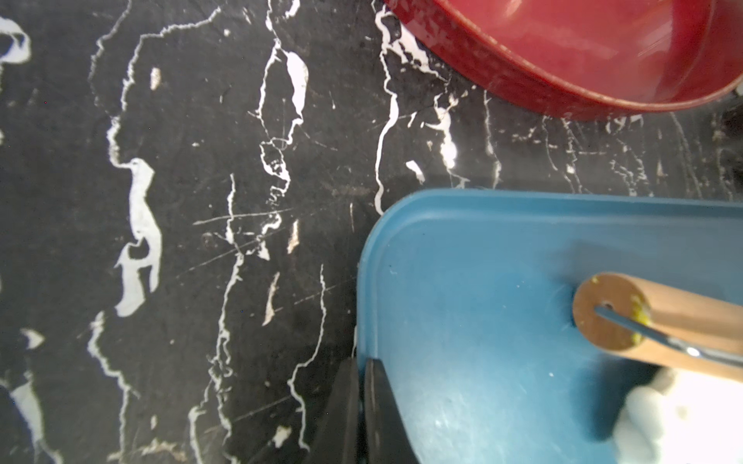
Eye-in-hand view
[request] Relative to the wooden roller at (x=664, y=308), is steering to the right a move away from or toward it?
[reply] toward
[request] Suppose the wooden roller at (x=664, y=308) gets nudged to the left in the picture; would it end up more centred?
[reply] yes
